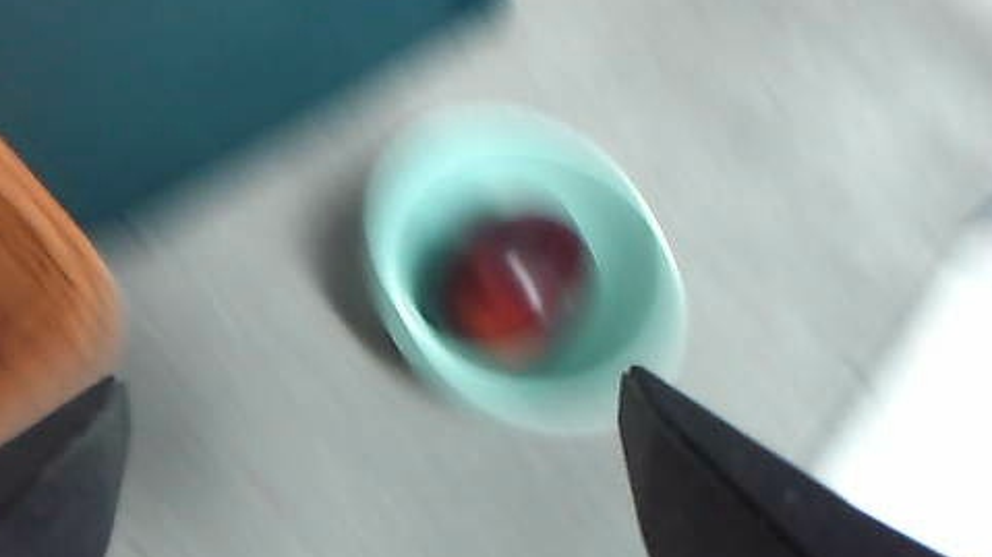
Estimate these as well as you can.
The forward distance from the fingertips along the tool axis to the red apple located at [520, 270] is 8.3 inches.
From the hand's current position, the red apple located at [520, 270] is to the right.
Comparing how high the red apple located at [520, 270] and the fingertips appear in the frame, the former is higher.
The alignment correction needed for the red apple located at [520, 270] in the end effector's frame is 2.1 inches right and 3.4 inches down.
